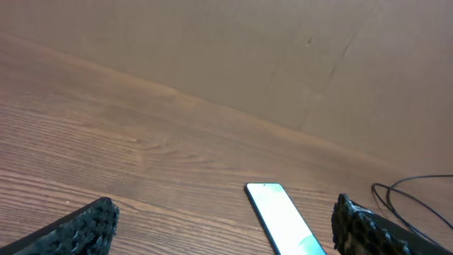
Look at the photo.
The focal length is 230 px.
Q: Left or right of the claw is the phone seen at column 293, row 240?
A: Right.
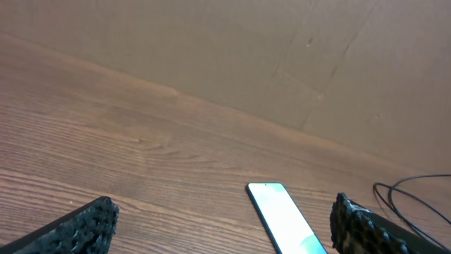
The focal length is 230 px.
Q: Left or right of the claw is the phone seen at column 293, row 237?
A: Right.
